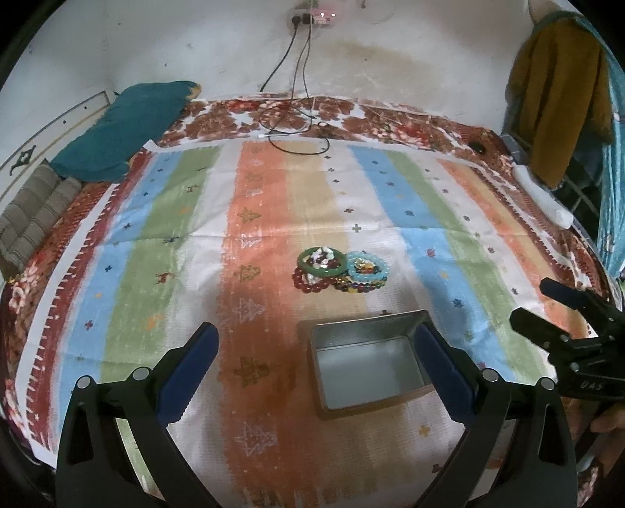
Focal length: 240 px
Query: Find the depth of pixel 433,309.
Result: 0.335 m
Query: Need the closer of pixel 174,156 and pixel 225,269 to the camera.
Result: pixel 225,269
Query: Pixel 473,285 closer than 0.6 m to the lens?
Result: yes
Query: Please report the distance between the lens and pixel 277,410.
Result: 0.221 m
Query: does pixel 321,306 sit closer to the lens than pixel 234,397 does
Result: no
